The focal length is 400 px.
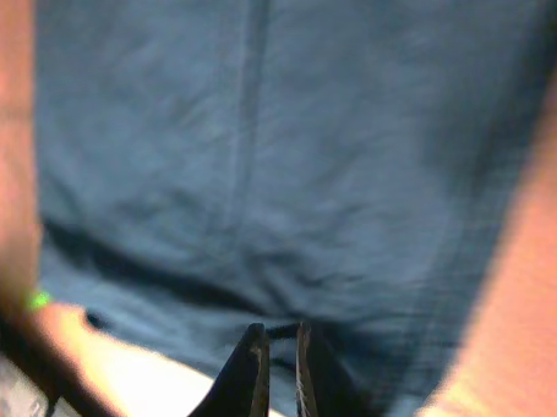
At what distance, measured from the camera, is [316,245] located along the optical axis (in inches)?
8.23

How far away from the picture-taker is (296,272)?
0.714 ft

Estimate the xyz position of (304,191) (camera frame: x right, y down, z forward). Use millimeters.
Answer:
(13, -9, 205)

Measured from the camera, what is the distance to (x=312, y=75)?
0.189 meters

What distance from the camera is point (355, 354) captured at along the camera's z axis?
0.211 meters

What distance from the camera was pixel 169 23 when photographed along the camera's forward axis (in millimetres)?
217

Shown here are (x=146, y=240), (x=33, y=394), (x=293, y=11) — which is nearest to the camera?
(x=293, y=11)

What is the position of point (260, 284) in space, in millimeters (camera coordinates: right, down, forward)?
(-10, 44, 230)

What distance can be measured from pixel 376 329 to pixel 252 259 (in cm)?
7.7

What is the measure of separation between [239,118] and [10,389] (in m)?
0.309

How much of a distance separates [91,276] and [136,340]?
5.6cm

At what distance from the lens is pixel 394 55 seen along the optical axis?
17.1 cm

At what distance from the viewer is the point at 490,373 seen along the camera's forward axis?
185 millimetres

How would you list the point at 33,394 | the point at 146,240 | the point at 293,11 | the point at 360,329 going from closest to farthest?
the point at 293,11
the point at 360,329
the point at 146,240
the point at 33,394

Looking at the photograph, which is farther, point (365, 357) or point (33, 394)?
point (33, 394)

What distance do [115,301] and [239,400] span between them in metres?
0.245

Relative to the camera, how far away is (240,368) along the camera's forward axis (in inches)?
2.83

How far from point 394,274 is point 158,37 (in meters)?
0.181

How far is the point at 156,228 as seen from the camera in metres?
0.255

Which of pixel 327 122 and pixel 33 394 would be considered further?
pixel 33 394

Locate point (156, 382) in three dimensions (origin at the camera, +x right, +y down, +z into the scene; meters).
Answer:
(-0.090, 0.128, 0.292)

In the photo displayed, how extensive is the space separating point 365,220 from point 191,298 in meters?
0.126

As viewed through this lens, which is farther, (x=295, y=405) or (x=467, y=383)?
(x=295, y=405)
